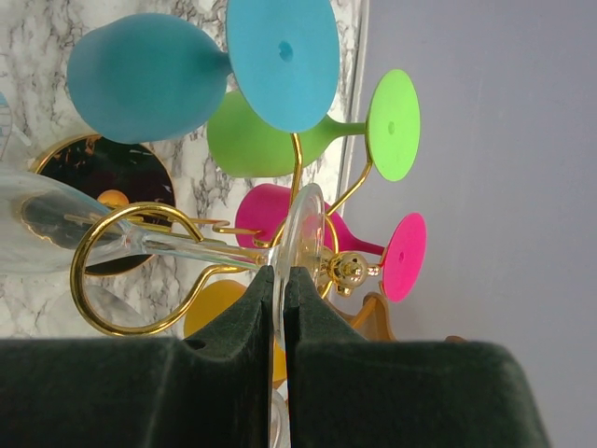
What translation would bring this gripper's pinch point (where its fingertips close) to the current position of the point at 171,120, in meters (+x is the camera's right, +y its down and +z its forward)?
(-0.072, -0.082, 0.074)

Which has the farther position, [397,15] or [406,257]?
[397,15]

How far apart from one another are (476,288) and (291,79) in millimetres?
580

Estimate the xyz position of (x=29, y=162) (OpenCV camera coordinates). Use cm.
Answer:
(-25.9, -6.0, 34.7)

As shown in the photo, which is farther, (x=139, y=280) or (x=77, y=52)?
(x=139, y=280)

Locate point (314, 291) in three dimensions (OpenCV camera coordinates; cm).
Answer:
(0.4, 2.0, 11.1)

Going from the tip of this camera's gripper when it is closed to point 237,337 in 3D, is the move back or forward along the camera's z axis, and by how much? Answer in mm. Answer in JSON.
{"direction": "back", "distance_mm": 72}

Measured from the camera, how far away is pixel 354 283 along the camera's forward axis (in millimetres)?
197

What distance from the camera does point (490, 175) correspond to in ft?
2.03

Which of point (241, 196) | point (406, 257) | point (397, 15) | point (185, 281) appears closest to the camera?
point (406, 257)

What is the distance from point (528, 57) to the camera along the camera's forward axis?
58.5 cm

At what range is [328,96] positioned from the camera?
0.630ft

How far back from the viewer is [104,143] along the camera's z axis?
378 mm

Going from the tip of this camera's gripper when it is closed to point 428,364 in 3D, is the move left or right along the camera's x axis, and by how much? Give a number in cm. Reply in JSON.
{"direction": "right", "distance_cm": 1.8}

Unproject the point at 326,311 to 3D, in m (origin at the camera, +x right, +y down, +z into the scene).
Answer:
(0.007, 0.022, 0.095)

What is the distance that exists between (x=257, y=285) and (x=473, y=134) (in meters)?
0.63

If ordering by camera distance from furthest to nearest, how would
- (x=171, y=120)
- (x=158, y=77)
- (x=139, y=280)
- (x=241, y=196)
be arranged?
(x=241, y=196) → (x=139, y=280) → (x=171, y=120) → (x=158, y=77)

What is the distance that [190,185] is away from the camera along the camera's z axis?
48.7 centimetres

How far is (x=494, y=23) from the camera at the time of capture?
0.62 metres

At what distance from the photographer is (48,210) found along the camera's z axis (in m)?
0.20

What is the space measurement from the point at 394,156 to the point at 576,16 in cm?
52.4

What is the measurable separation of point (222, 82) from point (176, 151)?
0.27 metres

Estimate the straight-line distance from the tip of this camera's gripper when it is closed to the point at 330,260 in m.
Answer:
0.06

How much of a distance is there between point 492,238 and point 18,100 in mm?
663

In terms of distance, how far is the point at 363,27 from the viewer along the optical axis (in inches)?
29.52

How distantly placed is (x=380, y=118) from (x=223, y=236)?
1.144 feet
